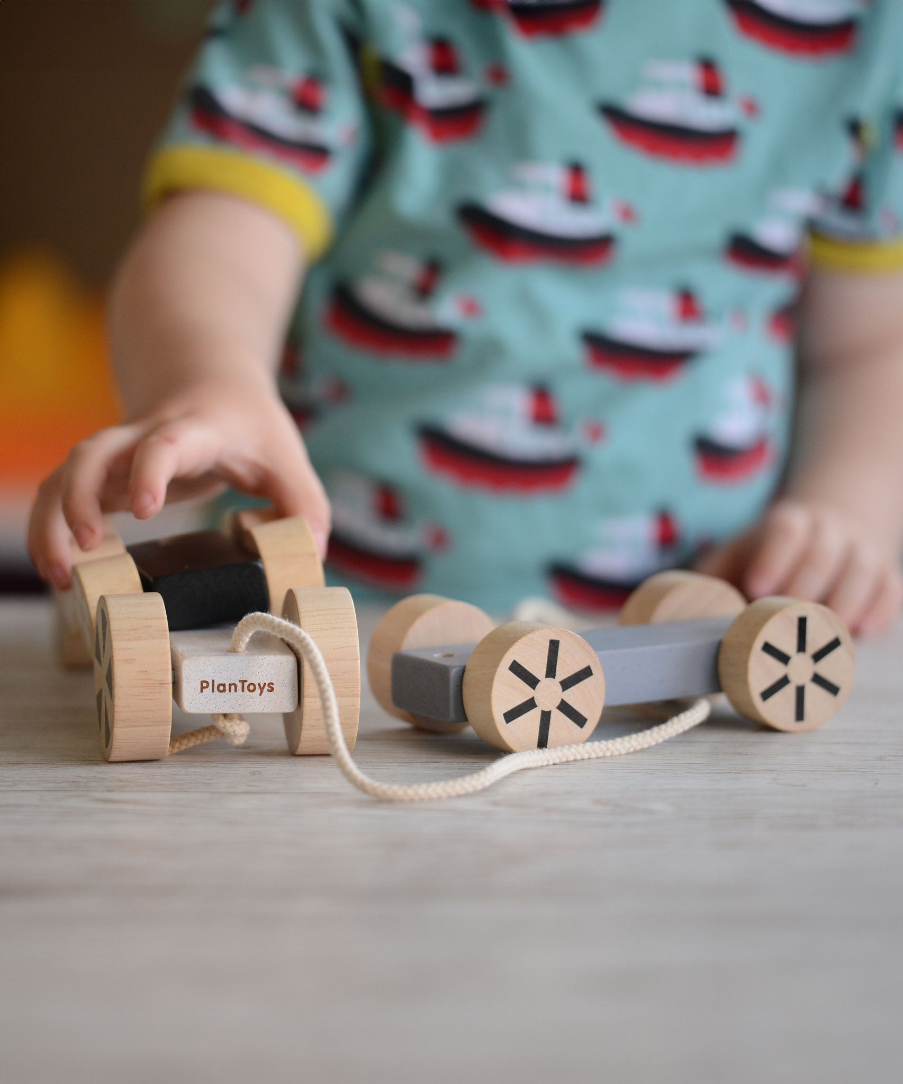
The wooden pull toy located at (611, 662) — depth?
I'd say 19 inches.
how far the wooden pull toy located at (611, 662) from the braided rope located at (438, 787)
Looks like 3 inches.
